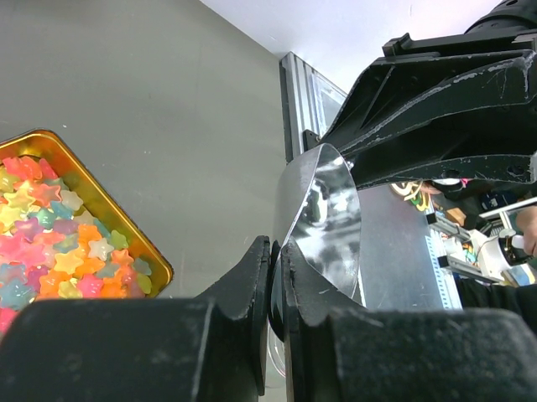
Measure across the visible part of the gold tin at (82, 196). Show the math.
Real size ≈ 17.0 cm
Endpoints: (17, 136), (171, 279)
Apparent size = √((171 − 17)² + (279 − 136)²) = 210 px
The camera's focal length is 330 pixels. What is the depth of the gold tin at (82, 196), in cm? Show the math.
Depth = focal length × real size ÷ apparent size = 330 × 17.0 ÷ 210 = 26.7 cm
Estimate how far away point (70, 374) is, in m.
0.030
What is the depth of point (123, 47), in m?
0.419
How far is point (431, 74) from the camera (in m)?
0.187
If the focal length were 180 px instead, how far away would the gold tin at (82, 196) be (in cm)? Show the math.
Depth = focal length × real size ÷ apparent size = 180 × 17.0 ÷ 210 = 14.6 cm
